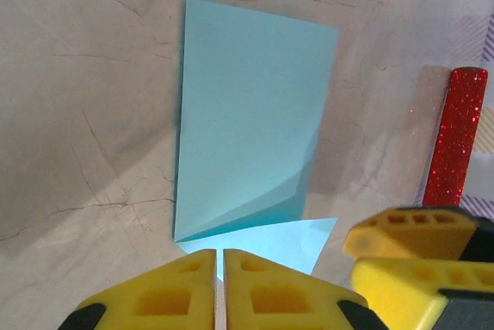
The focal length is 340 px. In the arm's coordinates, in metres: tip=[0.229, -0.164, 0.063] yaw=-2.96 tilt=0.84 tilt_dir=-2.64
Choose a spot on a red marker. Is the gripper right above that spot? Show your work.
Red marker: at (454, 138)
Spot straight below the gripper: (124, 214)
Error right in the picture ≈ 0.446 m
Error up in the picture ≈ -0.039 m, after correcting for the viewing angle (in raw pixels, the point is above the landing spot)
Picture right, in the arm's axes = (cos(yaw), sin(yaw)) = (cos(-2.96), sin(-2.96)) = (-0.984, -0.181)
Picture up, in the arm's axes = (-sin(yaw), cos(yaw)) = (0.181, -0.984)
Move = error right * picture right + error up * picture up = 0.446 * (-0.984, -0.181) + (-0.039) * (0.181, -0.984) = (-0.446, -0.042) m
Goal = tip + move = (0.229, -0.164) + (-0.446, -0.042) = (-0.217, -0.206) m
Length of the move = sqrt((-0.446)^2 + (-0.042)^2) = 0.448 m
Lined up (within 0.02 m)? 0.448 >= 0.02, so no
